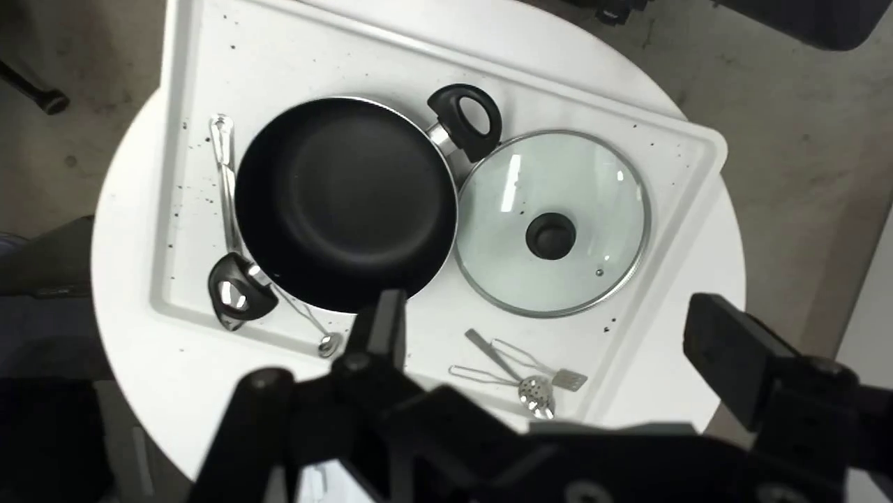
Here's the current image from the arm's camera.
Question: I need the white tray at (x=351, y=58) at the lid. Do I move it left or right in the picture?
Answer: Right

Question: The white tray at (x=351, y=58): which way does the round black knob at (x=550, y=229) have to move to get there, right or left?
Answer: Left

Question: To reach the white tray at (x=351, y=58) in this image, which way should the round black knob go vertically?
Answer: Up

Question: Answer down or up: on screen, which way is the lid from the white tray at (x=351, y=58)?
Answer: Down

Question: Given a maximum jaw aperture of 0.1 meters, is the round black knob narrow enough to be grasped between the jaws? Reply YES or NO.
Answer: YES

